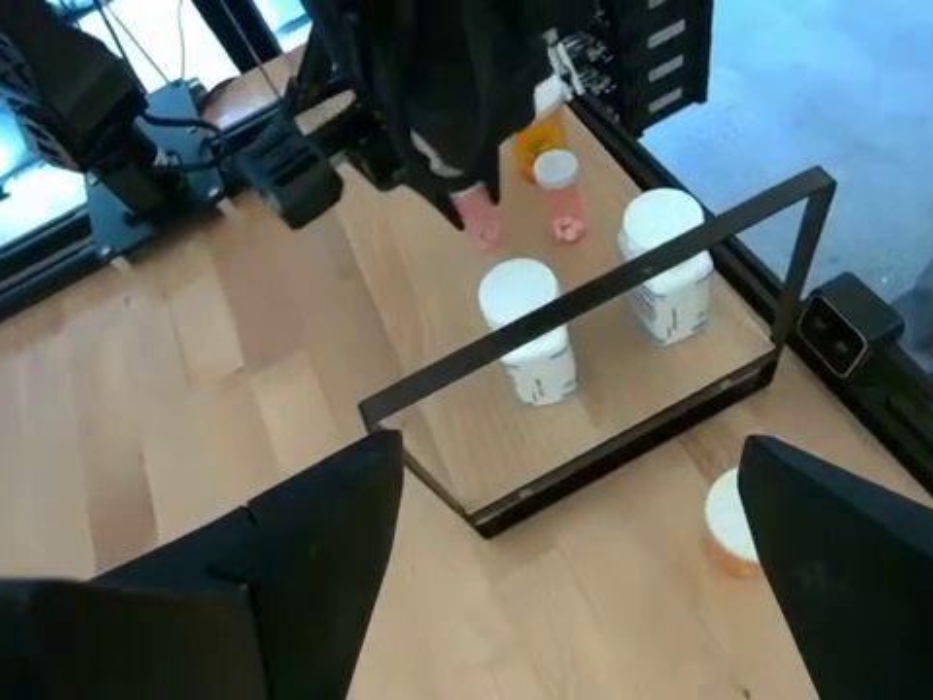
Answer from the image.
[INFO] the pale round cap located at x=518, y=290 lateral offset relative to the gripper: 0.010 m to the left
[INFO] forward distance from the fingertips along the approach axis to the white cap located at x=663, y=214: 0.219 m
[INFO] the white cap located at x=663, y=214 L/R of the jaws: right
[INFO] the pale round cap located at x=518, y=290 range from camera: 0.307 m
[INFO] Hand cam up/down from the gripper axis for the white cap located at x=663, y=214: up
